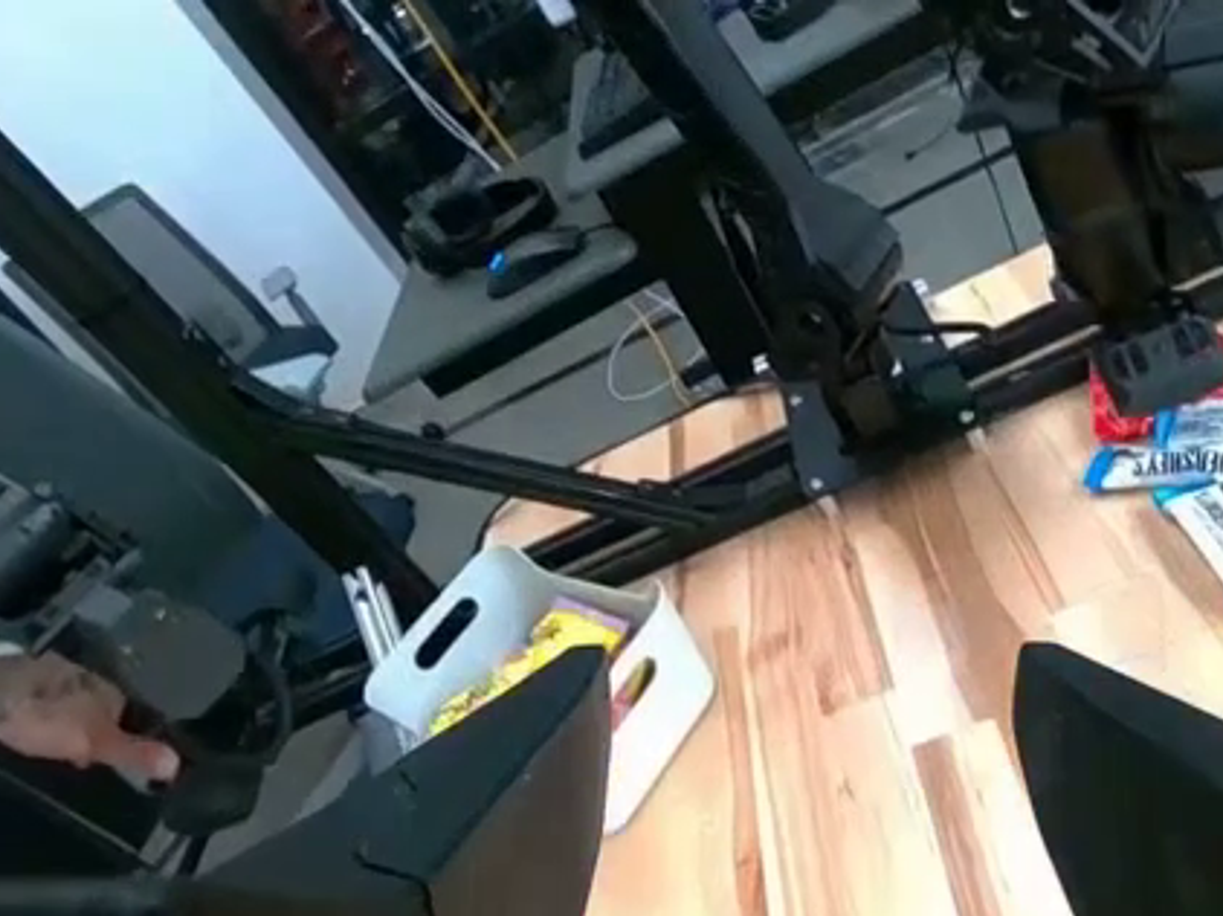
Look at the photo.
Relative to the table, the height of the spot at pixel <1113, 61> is 0.23 m.
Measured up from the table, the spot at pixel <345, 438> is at 0.19 m.
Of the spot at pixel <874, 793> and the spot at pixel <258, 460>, the spot at pixel <874, 793> is lower.
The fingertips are 0.32 m off the table.
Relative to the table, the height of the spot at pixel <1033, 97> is 0.22 m.
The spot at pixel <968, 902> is 0.00 m above the table.
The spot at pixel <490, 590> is 0.06 m above the table.
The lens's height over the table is 0.40 m.
